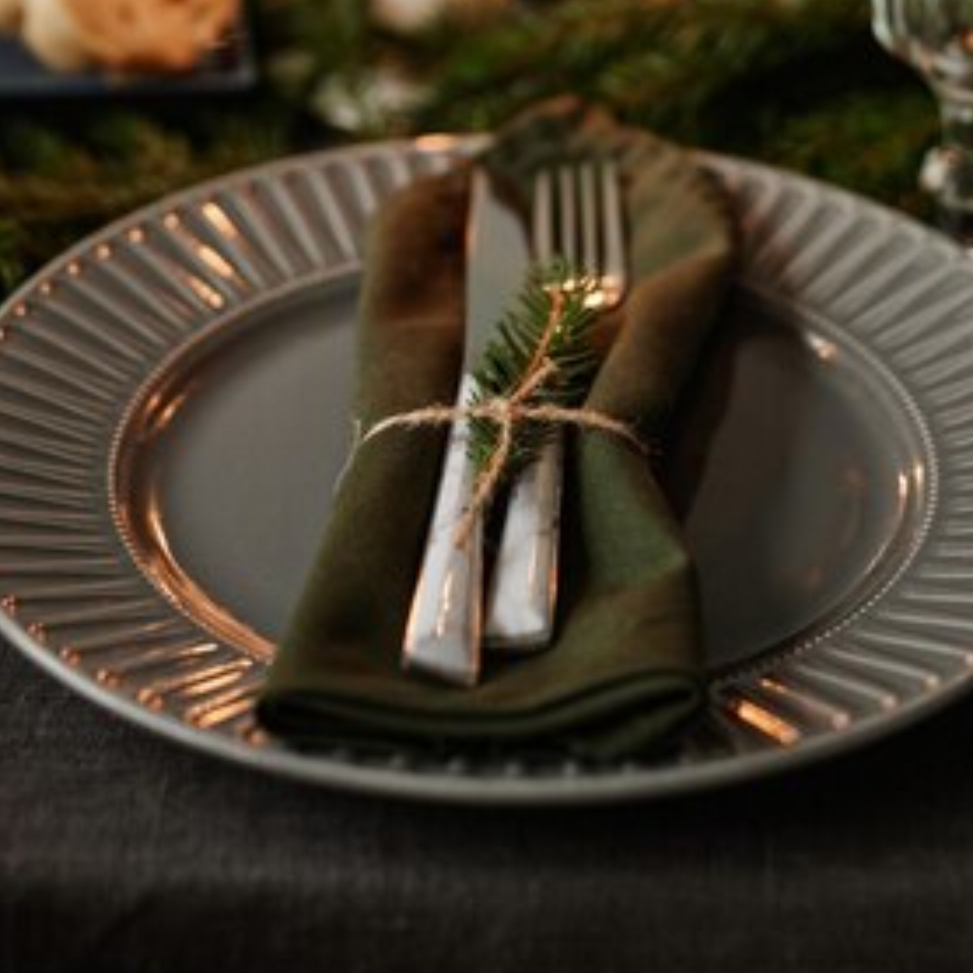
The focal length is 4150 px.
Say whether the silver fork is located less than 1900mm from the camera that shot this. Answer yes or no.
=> Yes.
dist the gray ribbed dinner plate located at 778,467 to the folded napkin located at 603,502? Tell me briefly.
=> I'd say 73mm.
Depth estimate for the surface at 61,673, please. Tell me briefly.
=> 923mm or so.
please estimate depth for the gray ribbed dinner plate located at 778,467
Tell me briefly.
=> Looks like 1022mm.
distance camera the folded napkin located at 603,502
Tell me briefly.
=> Roughly 964mm.
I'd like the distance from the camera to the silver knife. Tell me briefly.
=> Approximately 972mm.
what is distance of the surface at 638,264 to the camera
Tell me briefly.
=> About 1090mm from the camera.
